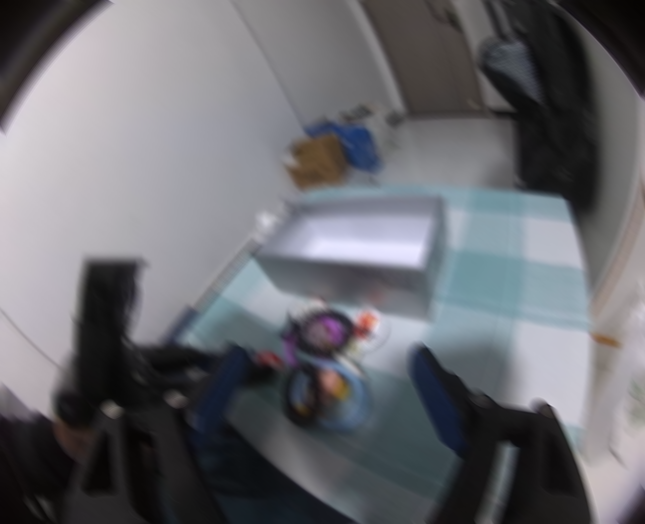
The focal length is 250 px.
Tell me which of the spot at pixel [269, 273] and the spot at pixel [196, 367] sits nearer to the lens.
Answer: spot at pixel [196, 367]
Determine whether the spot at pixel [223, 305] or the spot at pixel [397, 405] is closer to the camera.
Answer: spot at pixel [397, 405]
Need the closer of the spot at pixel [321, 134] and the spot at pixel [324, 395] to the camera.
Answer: spot at pixel [324, 395]
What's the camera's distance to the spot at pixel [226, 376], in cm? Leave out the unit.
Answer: 9
